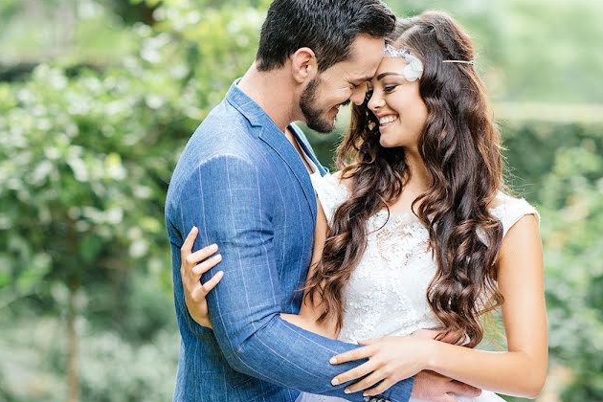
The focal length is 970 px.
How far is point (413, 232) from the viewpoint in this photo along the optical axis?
8.50ft

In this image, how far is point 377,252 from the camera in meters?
2.57

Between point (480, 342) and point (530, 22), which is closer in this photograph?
point (480, 342)

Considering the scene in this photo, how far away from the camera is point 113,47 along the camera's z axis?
1306 centimetres

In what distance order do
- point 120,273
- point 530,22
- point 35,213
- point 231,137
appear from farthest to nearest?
point 530,22
point 120,273
point 35,213
point 231,137

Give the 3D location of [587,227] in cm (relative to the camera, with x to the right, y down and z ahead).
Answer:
(235, 22, 814)

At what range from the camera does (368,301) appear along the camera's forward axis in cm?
253

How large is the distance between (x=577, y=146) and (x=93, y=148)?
6.26 metres

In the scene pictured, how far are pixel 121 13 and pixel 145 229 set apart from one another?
519 cm

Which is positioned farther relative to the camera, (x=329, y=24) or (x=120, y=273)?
(x=120, y=273)

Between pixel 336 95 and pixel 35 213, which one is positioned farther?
pixel 35 213

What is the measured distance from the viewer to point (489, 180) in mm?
2619

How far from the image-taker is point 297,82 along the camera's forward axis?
2431mm

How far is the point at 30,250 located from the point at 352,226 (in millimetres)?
2709

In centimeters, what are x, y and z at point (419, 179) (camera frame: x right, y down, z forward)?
(33, -6, 272)

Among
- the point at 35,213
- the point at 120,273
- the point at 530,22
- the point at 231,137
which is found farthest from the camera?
the point at 530,22

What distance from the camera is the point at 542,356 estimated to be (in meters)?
2.37

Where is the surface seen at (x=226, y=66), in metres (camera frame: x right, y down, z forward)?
(-0.38, -0.68, 4.93)

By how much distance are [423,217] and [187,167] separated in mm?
666

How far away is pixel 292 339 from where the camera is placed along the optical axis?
2.18m

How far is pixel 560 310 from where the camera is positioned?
304 inches

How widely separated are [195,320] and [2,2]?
258 inches

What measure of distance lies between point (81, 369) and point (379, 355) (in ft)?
16.9
